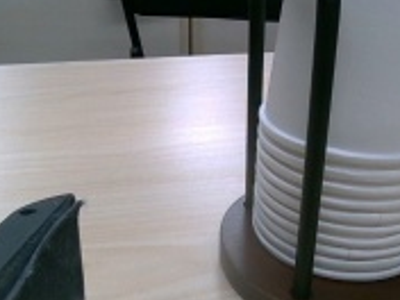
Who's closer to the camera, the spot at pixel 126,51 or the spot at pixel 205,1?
The spot at pixel 205,1.

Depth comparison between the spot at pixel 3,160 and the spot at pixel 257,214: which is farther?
The spot at pixel 3,160.

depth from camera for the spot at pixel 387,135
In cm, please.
About 16.3 centimetres.

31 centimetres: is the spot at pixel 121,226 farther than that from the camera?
No.

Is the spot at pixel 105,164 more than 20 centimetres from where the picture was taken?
Yes.

